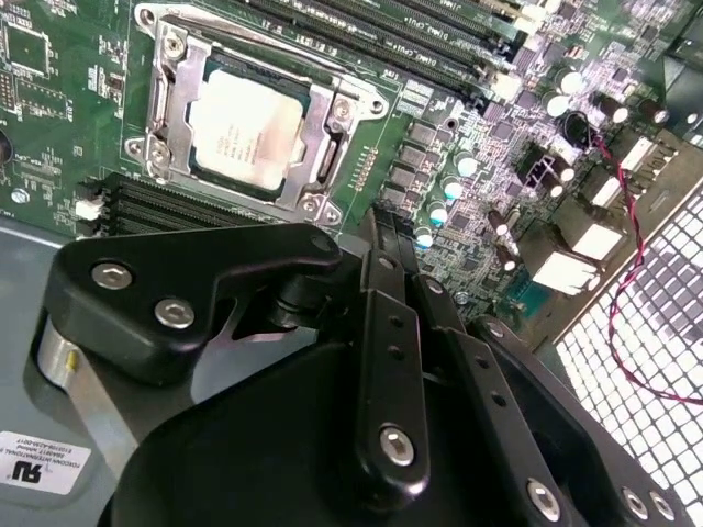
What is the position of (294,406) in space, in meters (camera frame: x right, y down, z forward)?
(-0.009, 0.024, 0.070)

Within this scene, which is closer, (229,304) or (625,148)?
(229,304)

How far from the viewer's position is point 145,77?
0.177m

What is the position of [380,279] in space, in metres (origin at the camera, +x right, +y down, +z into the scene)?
(0.008, 0.005, 0.109)

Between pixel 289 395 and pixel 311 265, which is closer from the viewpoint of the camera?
pixel 289 395

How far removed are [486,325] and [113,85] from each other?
0.173 m

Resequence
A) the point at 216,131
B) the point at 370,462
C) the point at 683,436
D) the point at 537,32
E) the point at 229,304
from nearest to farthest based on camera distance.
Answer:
the point at 370,462
the point at 229,304
the point at 683,436
the point at 537,32
the point at 216,131

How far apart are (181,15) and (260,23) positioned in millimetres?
30

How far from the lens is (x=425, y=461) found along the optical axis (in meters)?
0.062

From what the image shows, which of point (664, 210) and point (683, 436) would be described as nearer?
point (683, 436)

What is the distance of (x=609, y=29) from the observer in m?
0.160

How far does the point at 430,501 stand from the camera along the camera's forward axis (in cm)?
6.4

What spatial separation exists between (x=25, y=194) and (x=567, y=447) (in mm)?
247

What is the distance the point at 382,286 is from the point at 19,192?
201mm

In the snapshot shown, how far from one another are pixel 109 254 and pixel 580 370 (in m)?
0.184

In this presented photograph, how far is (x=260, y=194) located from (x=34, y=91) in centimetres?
10.3

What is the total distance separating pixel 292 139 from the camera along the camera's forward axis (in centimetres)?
18.3

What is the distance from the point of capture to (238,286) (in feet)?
0.299

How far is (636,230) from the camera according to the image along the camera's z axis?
157 mm

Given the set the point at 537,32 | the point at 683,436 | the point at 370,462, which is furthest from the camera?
the point at 537,32

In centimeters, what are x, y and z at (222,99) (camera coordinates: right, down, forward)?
(-5.1, -6.5, 17.3)

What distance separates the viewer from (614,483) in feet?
0.256

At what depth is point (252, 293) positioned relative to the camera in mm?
98
